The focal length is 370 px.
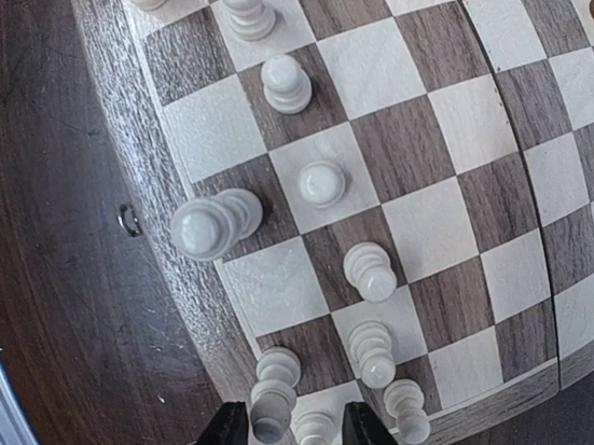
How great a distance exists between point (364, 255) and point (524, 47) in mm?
103

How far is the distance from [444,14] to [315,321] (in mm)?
124

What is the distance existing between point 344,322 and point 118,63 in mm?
132

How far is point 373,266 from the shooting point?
0.104 meters

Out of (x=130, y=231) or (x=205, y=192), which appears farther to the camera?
(x=130, y=231)

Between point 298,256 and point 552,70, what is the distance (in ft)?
0.413

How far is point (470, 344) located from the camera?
128 millimetres

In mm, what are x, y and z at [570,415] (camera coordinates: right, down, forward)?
(168, 117, 158)

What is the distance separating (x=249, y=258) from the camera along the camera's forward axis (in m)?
0.128

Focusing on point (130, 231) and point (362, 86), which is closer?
point (362, 86)

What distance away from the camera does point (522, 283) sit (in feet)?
0.407

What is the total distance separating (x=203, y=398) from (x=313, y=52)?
0.531 feet

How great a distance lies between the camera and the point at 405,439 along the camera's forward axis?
4.19 inches

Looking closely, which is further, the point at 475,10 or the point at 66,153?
the point at 66,153

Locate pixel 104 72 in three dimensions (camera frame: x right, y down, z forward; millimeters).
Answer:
(-76, -59, 122)

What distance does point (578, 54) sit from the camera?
11.1cm

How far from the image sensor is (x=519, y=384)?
0.130 m

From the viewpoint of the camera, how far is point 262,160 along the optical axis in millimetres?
124

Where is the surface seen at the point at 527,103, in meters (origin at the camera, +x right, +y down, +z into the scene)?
(0.088, -0.045, 0.115)

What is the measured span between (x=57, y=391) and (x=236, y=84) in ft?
0.650

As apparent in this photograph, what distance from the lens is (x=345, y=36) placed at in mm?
116
